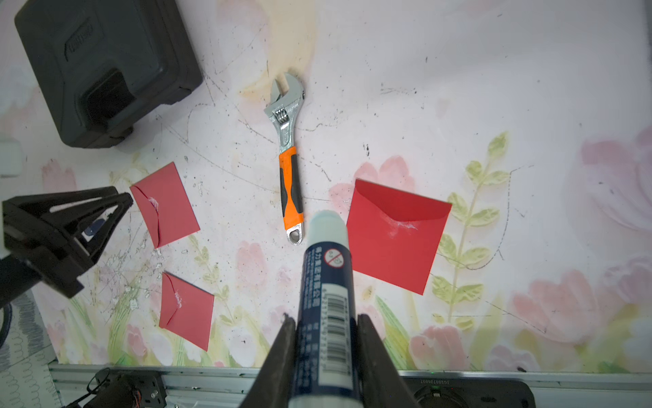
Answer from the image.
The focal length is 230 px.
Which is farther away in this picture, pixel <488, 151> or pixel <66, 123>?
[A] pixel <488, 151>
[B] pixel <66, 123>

[B]

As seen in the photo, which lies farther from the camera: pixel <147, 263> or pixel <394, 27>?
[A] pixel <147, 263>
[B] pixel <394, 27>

[A]

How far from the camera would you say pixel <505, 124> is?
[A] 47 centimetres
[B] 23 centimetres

[B]

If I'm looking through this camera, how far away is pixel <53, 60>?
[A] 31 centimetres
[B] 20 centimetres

[A]

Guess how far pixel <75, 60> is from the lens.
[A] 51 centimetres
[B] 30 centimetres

[B]

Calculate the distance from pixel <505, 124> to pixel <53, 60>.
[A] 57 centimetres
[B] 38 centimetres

[A]

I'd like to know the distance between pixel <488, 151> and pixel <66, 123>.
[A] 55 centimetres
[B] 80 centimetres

[A]

